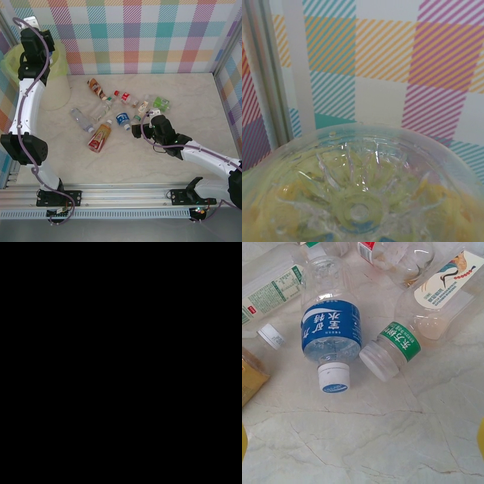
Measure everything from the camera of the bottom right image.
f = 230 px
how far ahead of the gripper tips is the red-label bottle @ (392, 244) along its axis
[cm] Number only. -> 22.3
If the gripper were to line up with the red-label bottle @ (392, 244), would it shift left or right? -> right
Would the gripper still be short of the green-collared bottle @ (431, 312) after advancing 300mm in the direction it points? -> No.
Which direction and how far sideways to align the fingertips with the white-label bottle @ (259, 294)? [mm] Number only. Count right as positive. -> -127
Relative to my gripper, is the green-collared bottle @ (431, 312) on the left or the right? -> right
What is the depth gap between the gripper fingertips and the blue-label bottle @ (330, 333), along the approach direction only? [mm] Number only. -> 136
